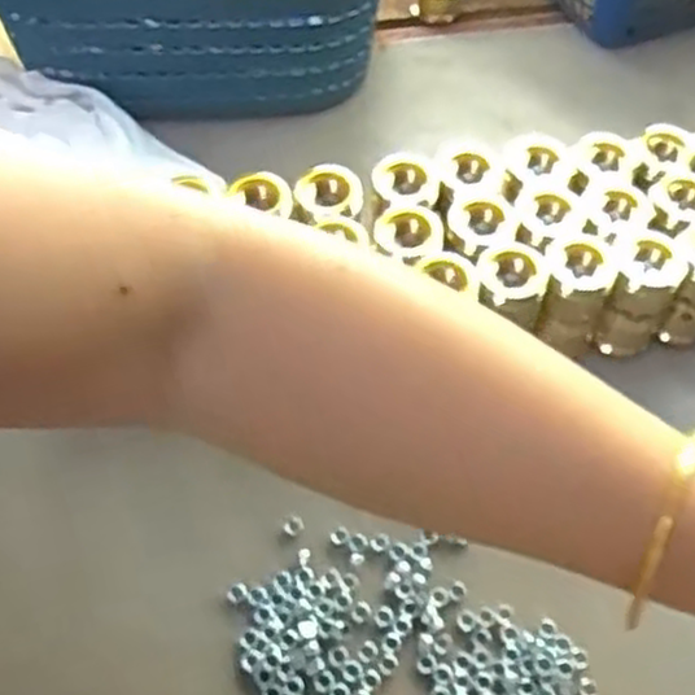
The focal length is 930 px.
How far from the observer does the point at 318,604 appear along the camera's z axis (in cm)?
38.7

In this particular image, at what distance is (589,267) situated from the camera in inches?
16.45

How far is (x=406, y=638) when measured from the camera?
0.38 meters

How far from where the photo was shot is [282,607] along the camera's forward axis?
38.6 centimetres

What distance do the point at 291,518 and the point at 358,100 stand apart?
0.27 meters

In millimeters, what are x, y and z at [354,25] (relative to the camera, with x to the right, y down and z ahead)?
(4, -177, 503)

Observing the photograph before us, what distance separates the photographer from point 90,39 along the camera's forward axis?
1.637 ft

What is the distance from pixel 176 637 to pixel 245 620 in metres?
0.03

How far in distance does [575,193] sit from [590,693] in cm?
22.1

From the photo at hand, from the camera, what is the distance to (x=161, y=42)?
500 mm

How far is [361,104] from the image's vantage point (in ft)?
1.81

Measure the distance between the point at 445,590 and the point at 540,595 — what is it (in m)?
0.04

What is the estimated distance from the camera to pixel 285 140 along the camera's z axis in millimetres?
558

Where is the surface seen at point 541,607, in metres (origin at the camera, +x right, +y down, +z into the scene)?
(0.081, 0.107, 0.387)

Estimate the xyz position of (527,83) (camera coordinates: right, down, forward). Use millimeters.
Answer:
(113, -166, 573)

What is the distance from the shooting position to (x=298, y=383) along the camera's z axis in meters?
0.27

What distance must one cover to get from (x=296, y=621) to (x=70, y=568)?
94 mm
